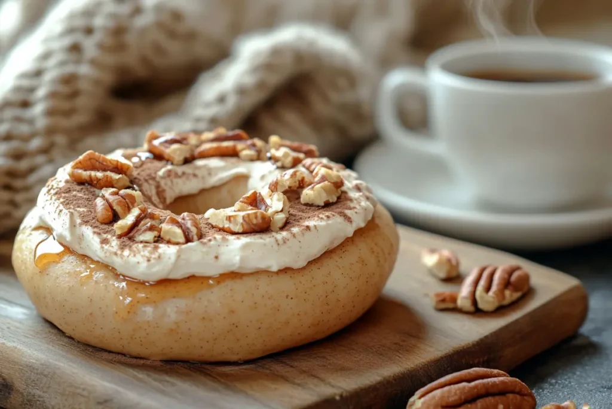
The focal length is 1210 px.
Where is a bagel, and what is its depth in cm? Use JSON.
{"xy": [208, 257], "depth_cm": 32.4}
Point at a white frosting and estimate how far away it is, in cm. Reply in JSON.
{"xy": [210, 246], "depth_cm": 32.5}
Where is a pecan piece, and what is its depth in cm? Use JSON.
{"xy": [492, 287], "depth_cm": 37.4}
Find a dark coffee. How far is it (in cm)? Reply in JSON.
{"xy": [530, 76], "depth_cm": 49.0}
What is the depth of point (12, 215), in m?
0.414
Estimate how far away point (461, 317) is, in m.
0.364
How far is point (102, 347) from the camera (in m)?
0.332
